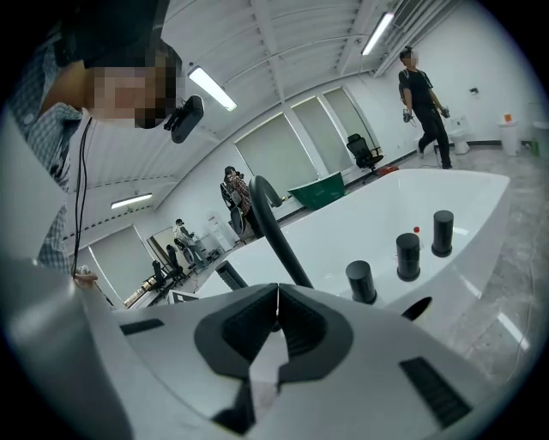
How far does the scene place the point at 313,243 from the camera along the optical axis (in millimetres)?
850

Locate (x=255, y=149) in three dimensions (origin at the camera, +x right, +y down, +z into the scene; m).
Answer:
(-0.577, -1.854, 3.202)

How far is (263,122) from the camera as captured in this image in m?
2.879

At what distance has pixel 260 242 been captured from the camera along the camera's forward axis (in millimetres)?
930

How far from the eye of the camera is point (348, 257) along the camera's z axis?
2.637ft

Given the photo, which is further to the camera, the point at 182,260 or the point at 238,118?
the point at 182,260

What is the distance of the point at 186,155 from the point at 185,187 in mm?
1167

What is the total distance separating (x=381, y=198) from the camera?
709mm

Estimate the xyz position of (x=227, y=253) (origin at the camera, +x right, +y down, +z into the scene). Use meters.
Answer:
(-1.439, 1.035, 3.586)

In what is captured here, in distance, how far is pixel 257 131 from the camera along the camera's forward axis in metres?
3.046

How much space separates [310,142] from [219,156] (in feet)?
8.182

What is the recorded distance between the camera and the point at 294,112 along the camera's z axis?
274.4 cm

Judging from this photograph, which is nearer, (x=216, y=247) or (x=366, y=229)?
(x=366, y=229)

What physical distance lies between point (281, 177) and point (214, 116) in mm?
2163

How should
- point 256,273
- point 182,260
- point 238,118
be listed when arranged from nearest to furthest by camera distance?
point 256,273 → point 238,118 → point 182,260

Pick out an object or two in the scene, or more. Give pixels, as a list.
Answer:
- black knobs (408,254)

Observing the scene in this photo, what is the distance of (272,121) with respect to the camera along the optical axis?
2925mm

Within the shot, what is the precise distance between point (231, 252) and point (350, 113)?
4998 millimetres
